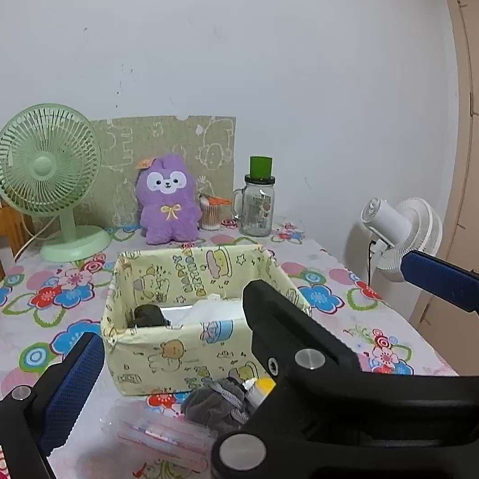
> To widen the gap between the purple plush and the green lid by nudging only the green lid, which side of the green lid do you touch, left or right, in the camera's view?
Left
> Is the purple plush's pixel column index in the image higher than the green lid's?
No
